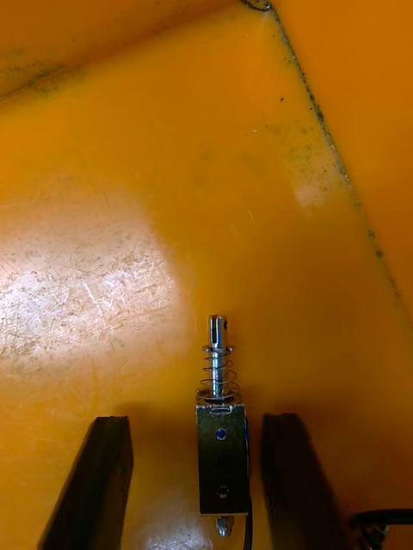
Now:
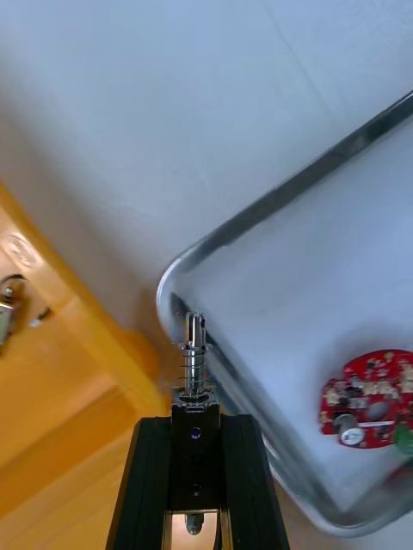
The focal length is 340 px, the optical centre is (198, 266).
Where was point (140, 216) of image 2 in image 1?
out of view
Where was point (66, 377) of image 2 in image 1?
out of view
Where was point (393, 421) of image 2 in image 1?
out of view
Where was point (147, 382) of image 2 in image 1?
out of view
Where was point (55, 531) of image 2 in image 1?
out of view
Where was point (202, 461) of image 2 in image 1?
moved
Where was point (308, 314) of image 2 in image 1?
out of view
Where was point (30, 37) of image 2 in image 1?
out of view
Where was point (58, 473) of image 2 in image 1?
out of view
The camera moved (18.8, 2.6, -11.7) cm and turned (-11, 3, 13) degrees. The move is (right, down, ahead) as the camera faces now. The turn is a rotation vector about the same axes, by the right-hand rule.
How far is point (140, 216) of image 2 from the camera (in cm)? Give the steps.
Match in image 1: out of view, so can't triangulate
Depth ≈ 23.4 cm
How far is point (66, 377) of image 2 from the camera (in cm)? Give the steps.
Match in image 1: out of view, so can't triangulate
Depth ≈ 25.0 cm
